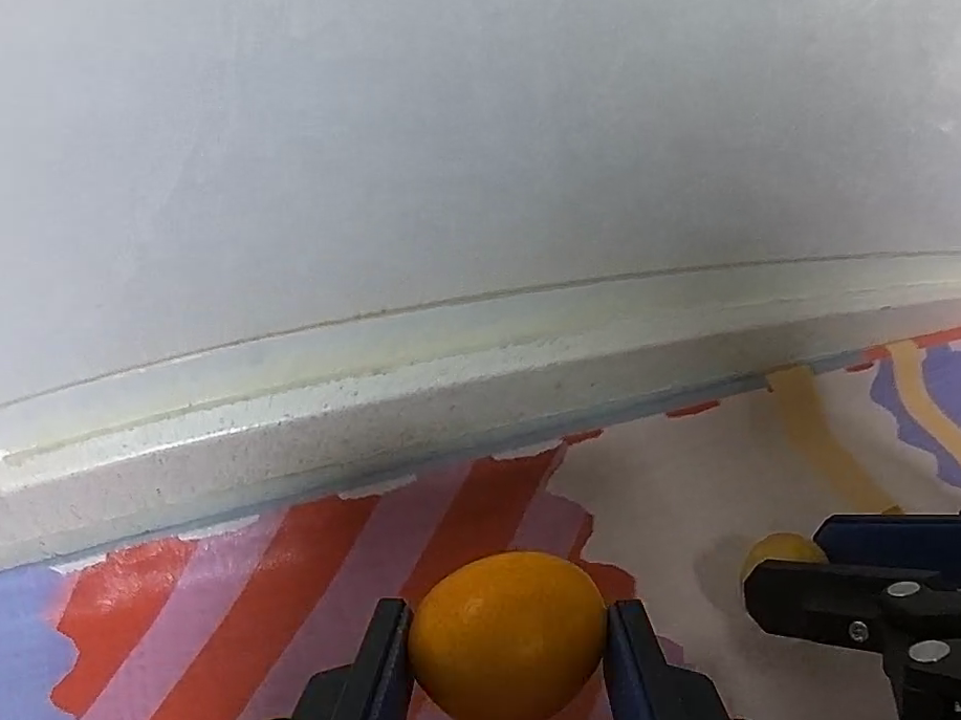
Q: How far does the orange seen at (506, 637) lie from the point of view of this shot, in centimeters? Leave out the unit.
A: 10.4
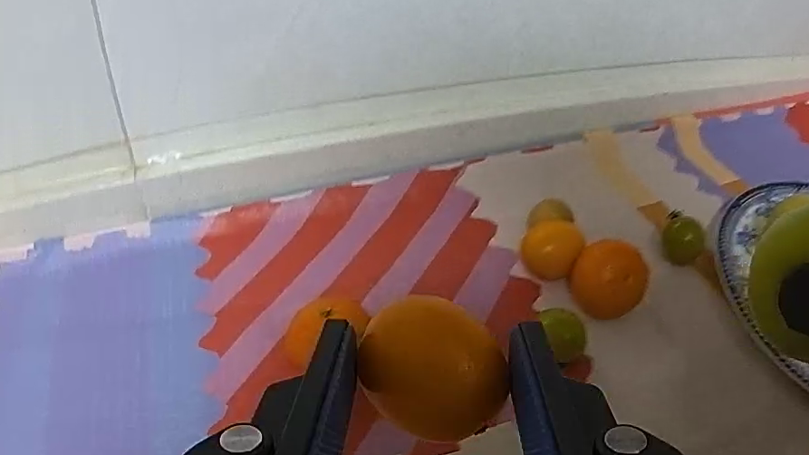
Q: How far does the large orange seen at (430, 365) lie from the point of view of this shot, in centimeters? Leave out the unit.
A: 10.9
